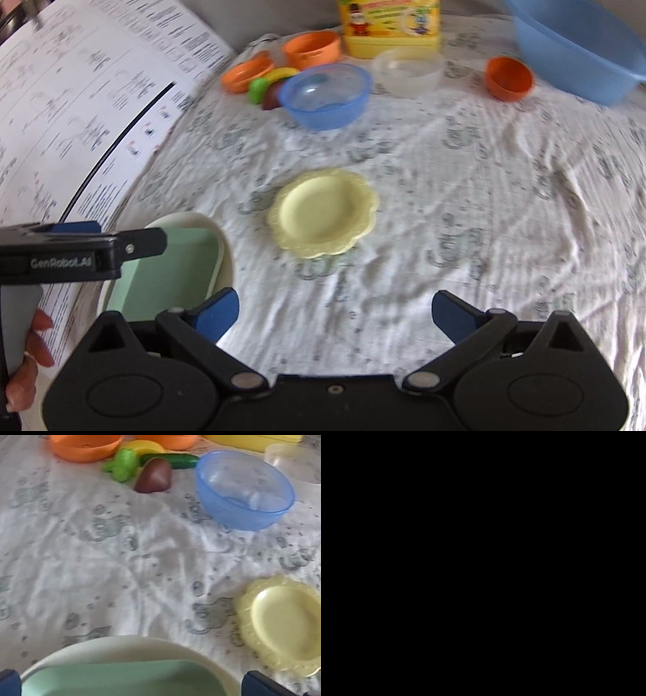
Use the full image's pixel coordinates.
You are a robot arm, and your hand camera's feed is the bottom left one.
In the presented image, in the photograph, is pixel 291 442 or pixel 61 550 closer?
pixel 61 550

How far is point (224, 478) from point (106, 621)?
0.233m

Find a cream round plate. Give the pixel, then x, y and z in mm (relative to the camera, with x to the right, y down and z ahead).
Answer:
(117,647), at (-29, 56, 231)

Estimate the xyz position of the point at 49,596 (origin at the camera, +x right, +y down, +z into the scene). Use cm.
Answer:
(-9.1, 2.5, 27.3)

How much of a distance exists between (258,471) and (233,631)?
19.5 centimetres

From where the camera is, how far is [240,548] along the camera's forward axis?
0.331 m

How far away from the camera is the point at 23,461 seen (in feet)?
1.293

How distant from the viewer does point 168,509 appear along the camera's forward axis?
1.169 ft

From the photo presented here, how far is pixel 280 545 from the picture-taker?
34.4 cm

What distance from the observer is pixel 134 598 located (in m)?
0.278

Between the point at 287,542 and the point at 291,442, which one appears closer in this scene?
the point at 287,542

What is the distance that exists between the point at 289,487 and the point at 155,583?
17.9cm

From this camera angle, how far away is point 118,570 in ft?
0.980

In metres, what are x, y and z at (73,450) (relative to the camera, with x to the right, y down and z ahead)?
(-0.100, -0.137, 0.383)

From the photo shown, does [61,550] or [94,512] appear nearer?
[61,550]

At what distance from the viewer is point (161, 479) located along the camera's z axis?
0.370m

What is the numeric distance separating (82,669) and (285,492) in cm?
26.6

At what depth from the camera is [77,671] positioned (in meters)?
0.219
